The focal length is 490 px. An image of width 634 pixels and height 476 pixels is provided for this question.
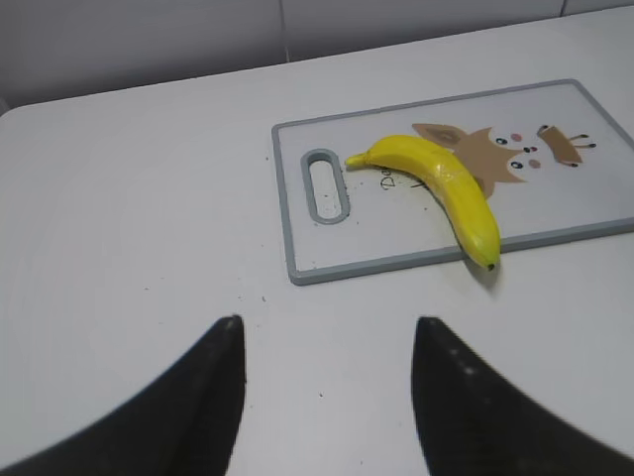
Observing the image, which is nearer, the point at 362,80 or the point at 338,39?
the point at 362,80

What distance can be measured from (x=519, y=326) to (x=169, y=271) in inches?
11.97

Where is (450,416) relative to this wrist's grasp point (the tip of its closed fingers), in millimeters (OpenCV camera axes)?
(22, 1, -29)

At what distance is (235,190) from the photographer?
1.689ft

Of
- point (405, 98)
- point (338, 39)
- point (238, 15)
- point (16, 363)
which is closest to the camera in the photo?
point (16, 363)

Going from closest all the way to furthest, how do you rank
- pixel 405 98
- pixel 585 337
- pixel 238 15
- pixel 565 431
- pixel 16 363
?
1. pixel 565 431
2. pixel 585 337
3. pixel 16 363
4. pixel 405 98
5. pixel 238 15

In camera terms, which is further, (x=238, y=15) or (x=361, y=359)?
(x=238, y=15)

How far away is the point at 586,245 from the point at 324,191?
24.4 centimetres

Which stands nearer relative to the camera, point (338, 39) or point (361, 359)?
point (361, 359)

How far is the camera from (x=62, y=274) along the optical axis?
46.0 centimetres

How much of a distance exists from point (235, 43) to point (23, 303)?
426 mm

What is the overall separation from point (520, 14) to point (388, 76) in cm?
24.8

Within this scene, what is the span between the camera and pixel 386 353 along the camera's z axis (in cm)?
37.8

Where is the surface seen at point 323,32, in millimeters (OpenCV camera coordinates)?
(9, -265, 689)

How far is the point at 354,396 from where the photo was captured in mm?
358

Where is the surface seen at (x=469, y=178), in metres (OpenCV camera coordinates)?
(0.138, -0.038, 0.444)

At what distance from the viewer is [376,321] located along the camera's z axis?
39.8cm

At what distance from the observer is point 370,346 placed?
0.383 m

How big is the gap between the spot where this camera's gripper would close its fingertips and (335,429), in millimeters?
250

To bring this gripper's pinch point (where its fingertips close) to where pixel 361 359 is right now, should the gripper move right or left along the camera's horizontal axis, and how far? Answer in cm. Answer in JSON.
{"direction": "right", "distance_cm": 3.1}

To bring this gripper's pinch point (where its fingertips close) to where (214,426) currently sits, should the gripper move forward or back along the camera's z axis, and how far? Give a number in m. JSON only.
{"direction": "back", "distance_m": 0.026}

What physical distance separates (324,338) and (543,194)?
25.3 centimetres

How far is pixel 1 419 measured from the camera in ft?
1.219

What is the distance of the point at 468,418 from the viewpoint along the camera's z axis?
0.081m

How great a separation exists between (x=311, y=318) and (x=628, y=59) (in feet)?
1.767

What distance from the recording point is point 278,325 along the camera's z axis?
0.403 m

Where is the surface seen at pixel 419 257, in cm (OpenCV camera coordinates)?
(9.0, 3.2, 42.6)
